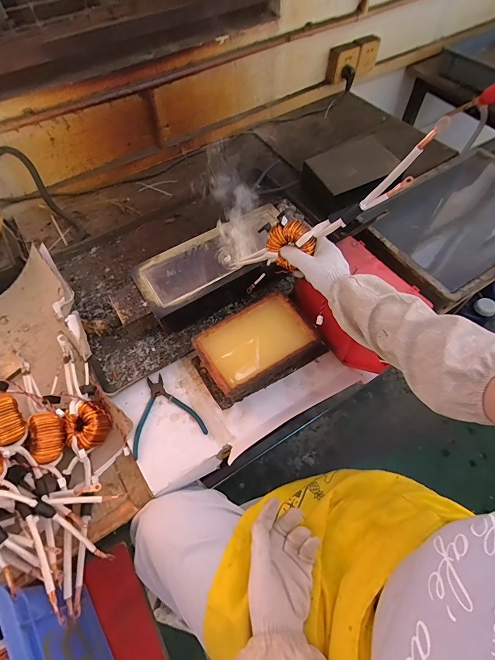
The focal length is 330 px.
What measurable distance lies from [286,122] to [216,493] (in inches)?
43.73

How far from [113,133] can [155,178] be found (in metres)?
0.143

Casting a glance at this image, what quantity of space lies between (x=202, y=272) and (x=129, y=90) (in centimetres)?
54.1

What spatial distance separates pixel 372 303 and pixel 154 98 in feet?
2.687

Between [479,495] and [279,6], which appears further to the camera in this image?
[479,495]

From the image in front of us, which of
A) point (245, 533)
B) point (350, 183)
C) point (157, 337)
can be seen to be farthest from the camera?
point (350, 183)

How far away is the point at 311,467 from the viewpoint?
4.004 ft

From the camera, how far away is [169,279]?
2.123 ft

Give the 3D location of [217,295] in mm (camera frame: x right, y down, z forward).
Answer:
(-59, -67, 652)

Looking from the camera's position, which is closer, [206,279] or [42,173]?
[206,279]

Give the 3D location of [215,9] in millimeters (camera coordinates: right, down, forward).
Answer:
(-77, -776, 805)

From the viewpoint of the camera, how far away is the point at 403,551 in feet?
1.334

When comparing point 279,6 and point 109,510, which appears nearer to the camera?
point 109,510

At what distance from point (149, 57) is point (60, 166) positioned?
1.136ft

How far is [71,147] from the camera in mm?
844

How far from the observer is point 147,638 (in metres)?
0.501

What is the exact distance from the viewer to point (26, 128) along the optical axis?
2.488 feet

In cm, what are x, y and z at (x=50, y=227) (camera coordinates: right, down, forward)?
(-49.7, -25.8, 84.1)

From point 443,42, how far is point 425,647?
72.39 inches

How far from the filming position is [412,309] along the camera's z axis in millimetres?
453

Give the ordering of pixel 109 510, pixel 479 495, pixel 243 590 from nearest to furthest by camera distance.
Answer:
pixel 243 590
pixel 109 510
pixel 479 495

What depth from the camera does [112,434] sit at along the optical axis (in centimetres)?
58.8

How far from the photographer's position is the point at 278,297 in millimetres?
636
